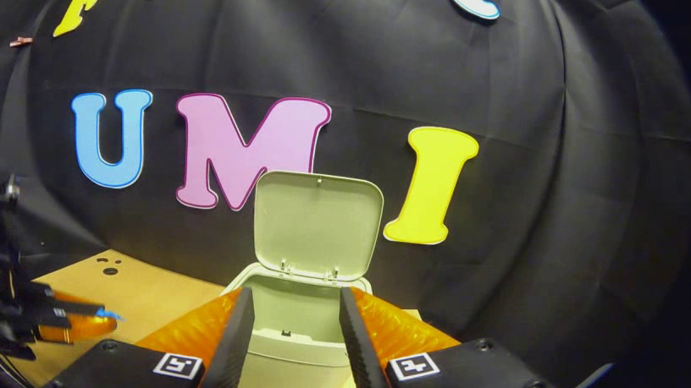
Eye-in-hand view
How far is the surface at (x=256, y=143) from where the picture was taken, in centimetres?
Depth: 53.0 cm.
Depth reading at the surface at (x=106, y=198), in centimetres?
56.4 cm, roughly.
Checking: how far is the surface at (x=325, y=8) from my camera right now, in centimetres?
Close to 45.2 cm.
